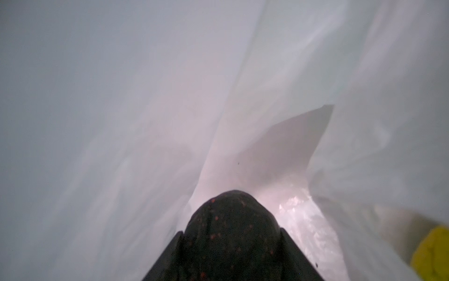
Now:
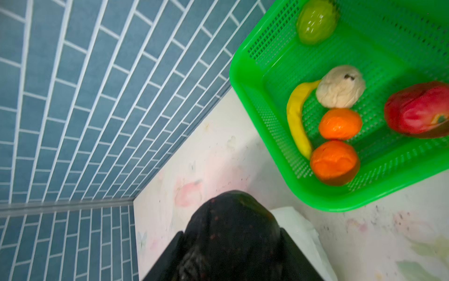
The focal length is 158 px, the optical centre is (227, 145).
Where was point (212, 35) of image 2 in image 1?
out of view
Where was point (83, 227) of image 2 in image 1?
out of view
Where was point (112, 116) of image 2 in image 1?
out of view
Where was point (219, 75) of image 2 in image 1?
out of view
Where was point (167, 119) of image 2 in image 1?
out of view
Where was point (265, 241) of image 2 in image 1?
on the gripper
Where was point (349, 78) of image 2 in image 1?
out of view
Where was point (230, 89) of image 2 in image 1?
out of view
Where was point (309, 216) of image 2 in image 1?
out of view
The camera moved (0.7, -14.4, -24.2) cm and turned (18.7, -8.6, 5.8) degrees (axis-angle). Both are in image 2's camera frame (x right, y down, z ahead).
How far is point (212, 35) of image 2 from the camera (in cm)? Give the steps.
Match in image 1: out of view, so can't triangulate
Depth ≈ 40.1 cm
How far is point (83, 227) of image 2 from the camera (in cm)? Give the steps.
Match in image 1: out of view, so can't triangulate
Depth ≈ 72.7 cm
